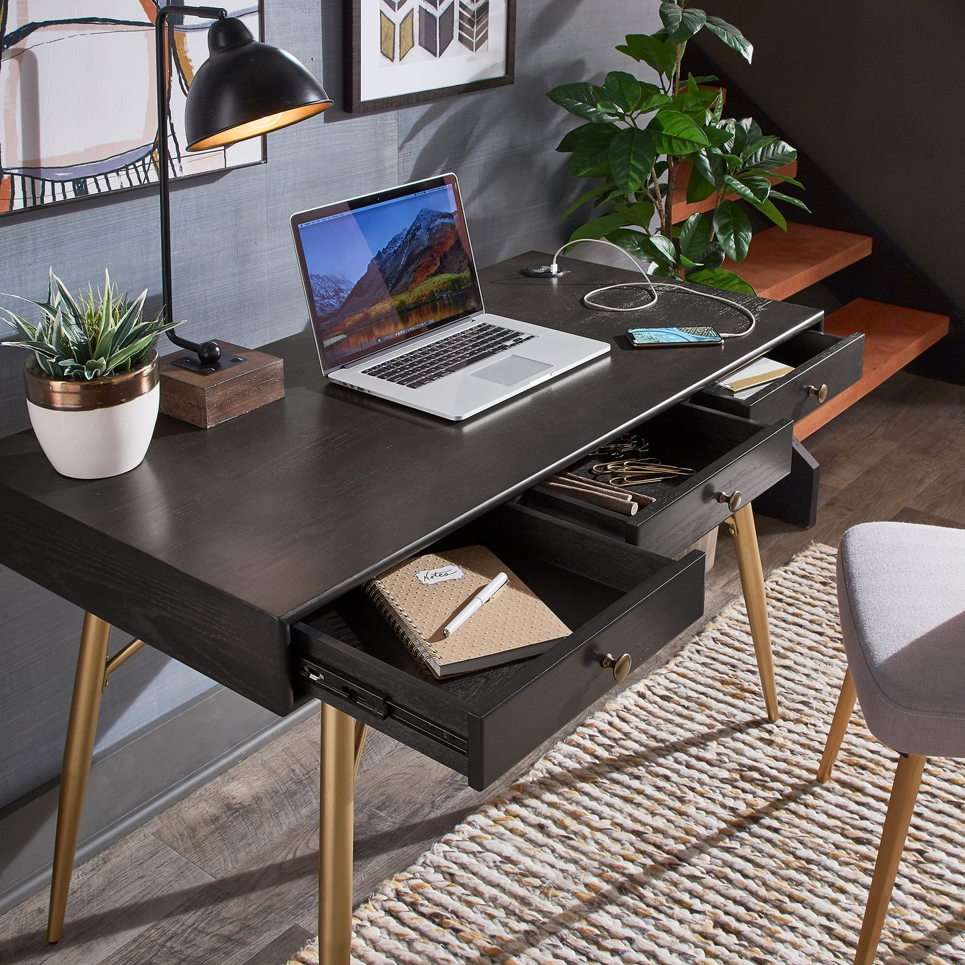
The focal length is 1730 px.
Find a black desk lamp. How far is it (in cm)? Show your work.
Location: (224, 119)
Edge pixels: (186, 418), (238, 21)
Span in the image = √((238 - 186)² + (418 - 21)²) = 400 px
Physical span ≈ 51.1 cm
Distance = focal length × physical span / span in the image = 1730 × 51.1 / 400 = 221.0 cm
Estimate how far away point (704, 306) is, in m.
2.855
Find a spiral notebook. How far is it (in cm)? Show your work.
Location: (446, 594)
Edge pixels: (364, 587), (565, 635)
Span in the image = √((565 - 364)² + (635 - 587)²) = 207 px
Physical span ≈ 26.1 cm
Distance = focal length × physical span / span in the image = 1730 × 26.1 / 207 = 218.1 cm
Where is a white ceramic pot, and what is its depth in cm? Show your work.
Location: (93, 420)
Edge pixels: (31, 424), (156, 415)
Span in the image = √((156 - 31)² + (424 - 415)²) = 125 px
Physical span ≈ 16.0 cm
Distance = focal length × physical span / span in the image = 1730 × 16.0 / 125 = 221.4 cm
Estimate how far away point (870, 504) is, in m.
3.884
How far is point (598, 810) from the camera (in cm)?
280.4
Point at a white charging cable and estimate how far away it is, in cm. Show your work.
Location: (648, 286)
Edge pixels: (552, 262), (756, 321)
Span in the image = √((756 - 552)² + (321 - 262)²) = 212 px
Physical span ≈ 35.6 cm
Distance = focal length × physical span / span in the image = 1730 × 35.6 / 212 = 290.5 cm
